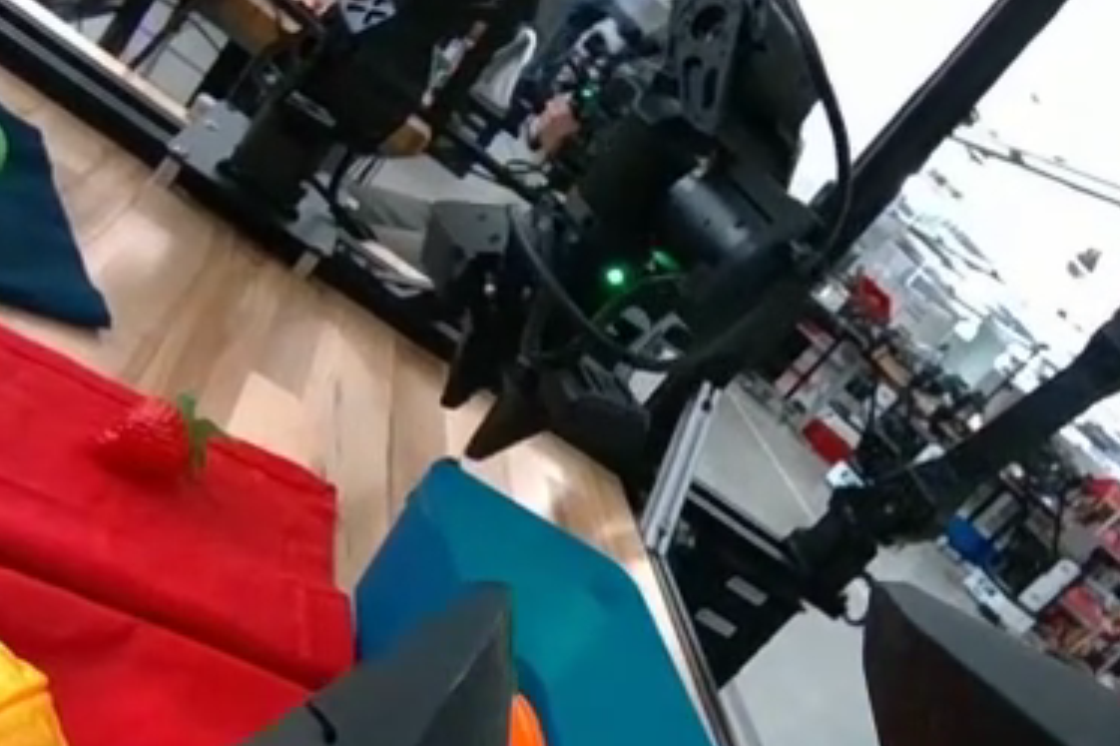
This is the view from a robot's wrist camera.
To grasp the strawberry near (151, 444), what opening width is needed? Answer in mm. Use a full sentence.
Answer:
Edge to edge, the strawberry near (151, 444) spans 37 millimeters.
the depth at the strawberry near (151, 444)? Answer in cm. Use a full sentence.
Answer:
The distance between the lens and the strawberry near (151, 444) is 38.6 centimeters.
